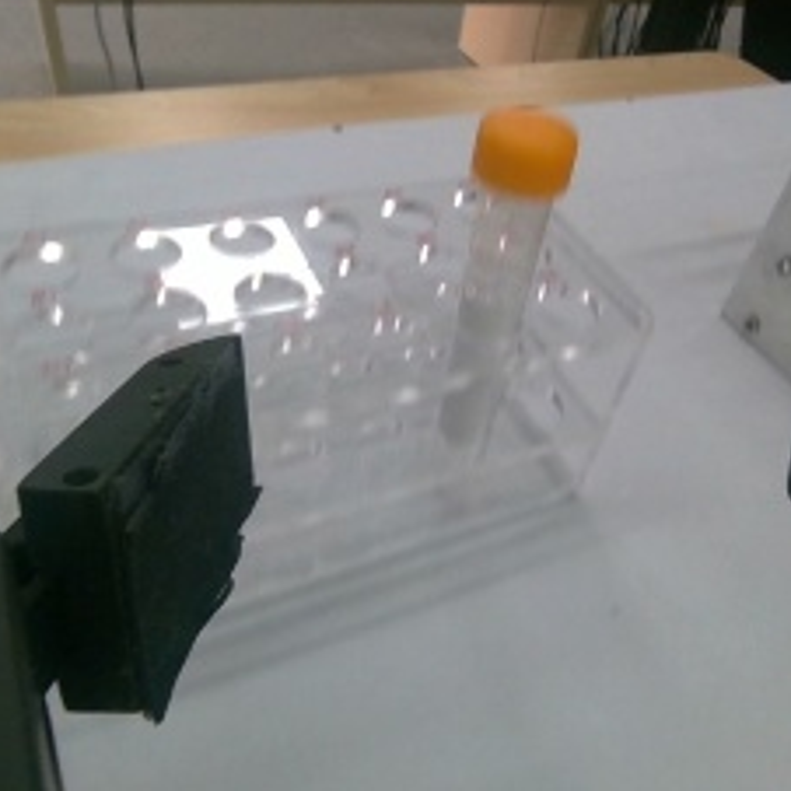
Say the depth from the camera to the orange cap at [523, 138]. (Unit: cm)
The orange cap at [523, 138] sits about 15.0cm away.
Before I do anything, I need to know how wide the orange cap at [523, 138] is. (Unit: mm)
Close to 19mm.
